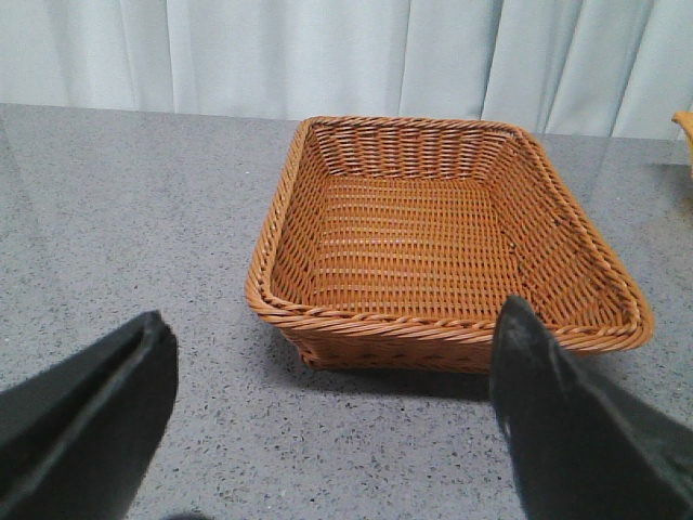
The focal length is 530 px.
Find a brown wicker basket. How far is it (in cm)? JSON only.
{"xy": [405, 224], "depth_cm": 50.4}
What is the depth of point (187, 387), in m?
0.34
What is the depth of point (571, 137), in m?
0.75
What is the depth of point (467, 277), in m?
0.43
